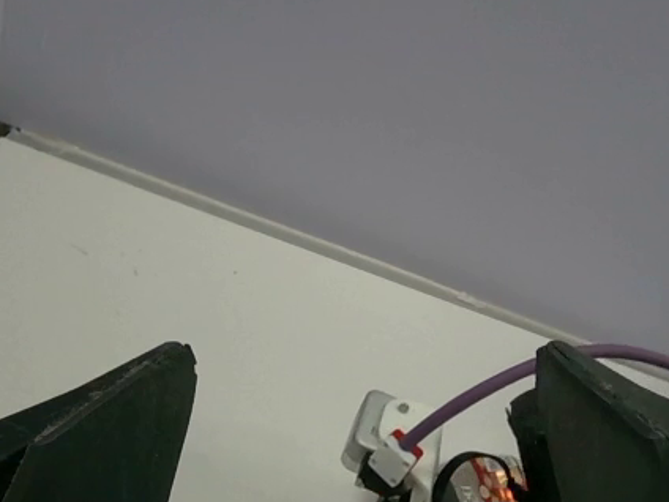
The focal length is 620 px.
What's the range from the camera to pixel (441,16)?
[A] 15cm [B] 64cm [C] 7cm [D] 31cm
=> B
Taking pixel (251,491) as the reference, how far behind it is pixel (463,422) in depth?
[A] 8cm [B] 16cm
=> B
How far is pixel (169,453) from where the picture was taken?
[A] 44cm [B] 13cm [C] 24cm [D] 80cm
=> B
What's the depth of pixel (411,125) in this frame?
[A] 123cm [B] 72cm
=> B
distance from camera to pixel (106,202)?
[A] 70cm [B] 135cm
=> A
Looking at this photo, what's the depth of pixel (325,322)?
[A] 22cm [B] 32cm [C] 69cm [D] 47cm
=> C
